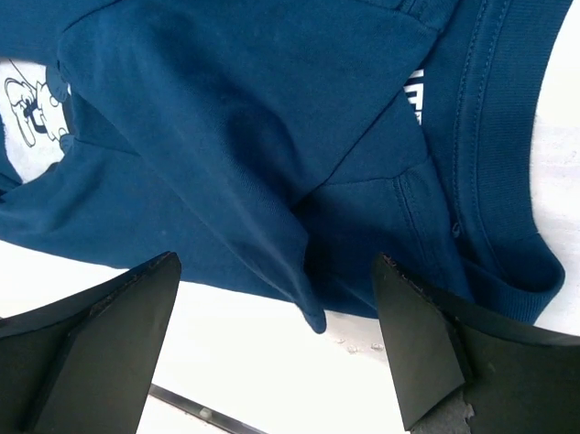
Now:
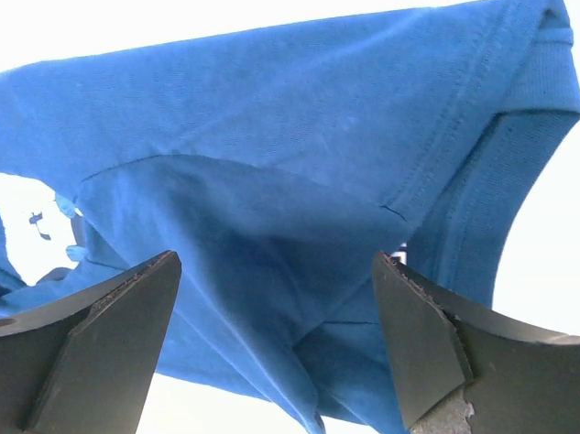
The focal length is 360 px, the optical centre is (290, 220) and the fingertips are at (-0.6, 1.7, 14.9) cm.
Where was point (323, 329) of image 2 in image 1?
[325, 193]
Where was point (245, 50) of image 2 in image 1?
out of view
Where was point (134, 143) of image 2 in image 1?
out of view
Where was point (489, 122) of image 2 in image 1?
out of view
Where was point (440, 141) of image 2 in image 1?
out of view
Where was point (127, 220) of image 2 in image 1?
[108, 66]
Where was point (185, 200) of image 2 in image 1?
[170, 37]
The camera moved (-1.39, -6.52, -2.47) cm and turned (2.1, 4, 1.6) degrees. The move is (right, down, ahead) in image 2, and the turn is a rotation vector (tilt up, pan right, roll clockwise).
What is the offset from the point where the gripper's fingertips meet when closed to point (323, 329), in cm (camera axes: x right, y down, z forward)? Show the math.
Match in image 1: (325, 193)
Lens distortion: small
With the camera's turn undone = (325, 193) rotated by (-2.1, -4, -1.6) degrees = (299, 206)
Disparity in y = 206 − 329 = -123 px
Pixels from centre = 206 − 220 = -14 px
Depth = (focal length × move down − pixels from centre × move ahead) ÷ disparity = (360 × (-6.52) − (-14) × (-2.47)) ÷ (-123) = (-2347.2 − 34.58) ÷ (-123) = -2381.78 ÷ (-123) = 19.4 cm
Right of the camera = (x − centre x) × depth ÷ focal length = (323 − 290) × 19.4 ÷ 360 = 1.8 cm
Down from the camera = (y − centre y) × depth ÷ focal length = (329 − 220) × 19.4 ÷ 360 = 5.9 cm
Offset = (right, down, depth) − fingertips = (1.8, 5.9, 19.4) − (-0.6, 1.7, 14.9) = (2.4, 4.2, 4.5) cm
Between the fingers? no
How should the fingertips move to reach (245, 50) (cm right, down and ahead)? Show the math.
Match in image 1: out of view, so can't triangulate
Estimated depth ≈ 15.2 cm
Right of the camera = (x − centre x) × depth ÷ focal length = (245 − 290) × 15.2 ÷ 360 = -1.9 cm
Down from the camera = (y − centre y) × depth ÷ focal length = (50 − 220) × 15.2 ÷ 360 = -7.2 cm
Offset = (right, down, depth) − fingertips = (-1.9, -7.2, 15.2) − (-0.6, 1.7, 14.9) = (-1.3, -8.9, 0.3) cm
Between the fingers? no
